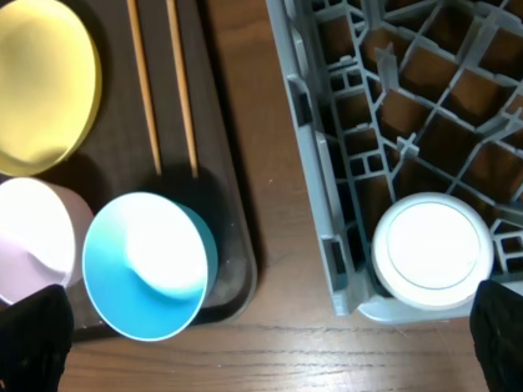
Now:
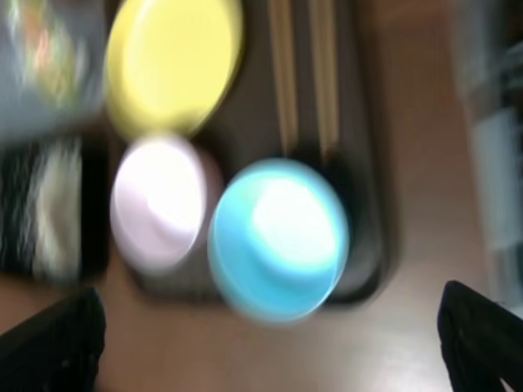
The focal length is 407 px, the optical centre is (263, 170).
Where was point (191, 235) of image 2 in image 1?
[65, 272]
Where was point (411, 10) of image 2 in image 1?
[247, 41]
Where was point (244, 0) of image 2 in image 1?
[98, 35]
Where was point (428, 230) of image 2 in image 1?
[280, 237]
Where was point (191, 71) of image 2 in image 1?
[52, 106]
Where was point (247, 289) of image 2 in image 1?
[120, 317]
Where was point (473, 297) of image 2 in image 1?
on the gripper
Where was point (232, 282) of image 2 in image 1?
[104, 313]
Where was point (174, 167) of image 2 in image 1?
[39, 204]
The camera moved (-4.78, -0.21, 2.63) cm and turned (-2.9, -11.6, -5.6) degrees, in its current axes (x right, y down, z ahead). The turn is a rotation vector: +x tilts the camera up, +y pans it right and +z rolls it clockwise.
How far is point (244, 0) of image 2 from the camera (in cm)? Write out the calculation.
In image 1: (98, 35)
Lens distortion: small
Corrected for the turn = (98, 35) rotated by (2.9, 11.6, 5.6) degrees = (200, 9)
Shift in x = 200 − 244 = -44 px
Pixels from centre = 200 − 263 = -63 px
Depth = (focal length × move right − pixels from centre × move ahead) / shift = (407 × (-4.78) − (-63) × 2.63) / (-44) = (-1945.46 − (-165.69)) / (-44) = -1779.77 / (-44) = 40.4 cm
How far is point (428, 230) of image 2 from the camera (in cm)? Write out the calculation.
In image 1: (280, 237)
Lens distortion: small
Corrected for the turn = (280, 237) rotated by (2.9, 11.6, 5.6) degrees = (358, 223)
Shift in x = 358 − 428 = -70 px
Pixels from centre = 358 − 263 = 95 px
Depth = (focal length × move right − pixels from centre × move ahead) / shift = (407 × (-4.78) − 95 × 2.63) / (-70) = (-1945.46 − 249.85) / (-70) = -2195.31 / (-70) = 31.4 cm
